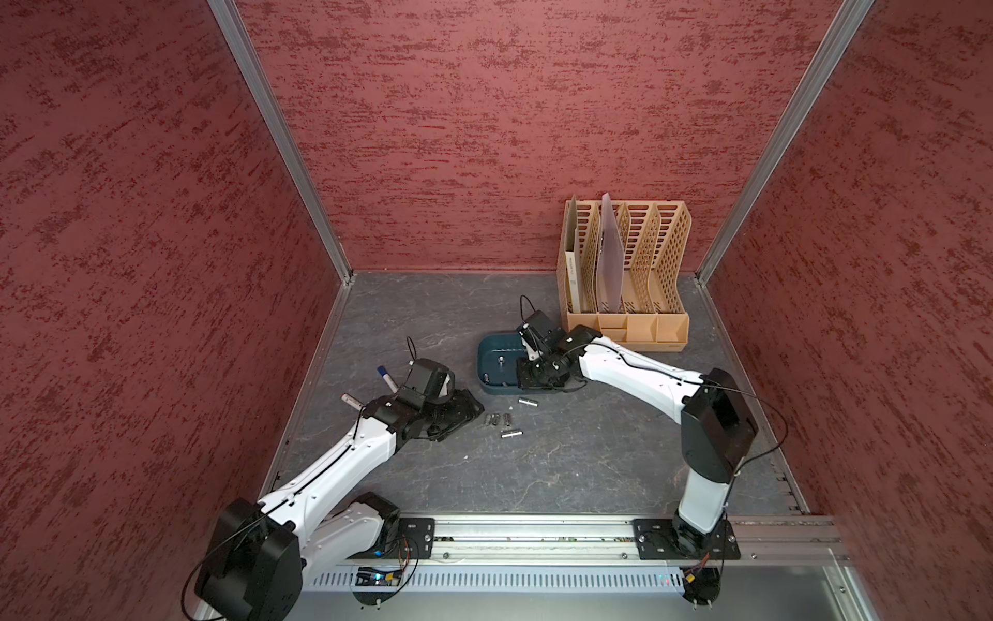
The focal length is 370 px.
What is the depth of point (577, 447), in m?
0.879
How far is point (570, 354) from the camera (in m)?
0.615
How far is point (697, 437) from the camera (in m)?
0.476
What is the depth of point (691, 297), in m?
1.186
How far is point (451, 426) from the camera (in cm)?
73.2
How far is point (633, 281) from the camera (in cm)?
119.6
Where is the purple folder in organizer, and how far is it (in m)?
(609, 301), 1.153 m
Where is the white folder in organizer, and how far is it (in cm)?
(571, 264), 88.5 cm
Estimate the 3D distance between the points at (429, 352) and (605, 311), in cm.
53.7
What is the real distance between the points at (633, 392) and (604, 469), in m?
0.374
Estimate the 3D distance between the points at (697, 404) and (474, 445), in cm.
55.4
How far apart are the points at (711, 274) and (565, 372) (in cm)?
85.9
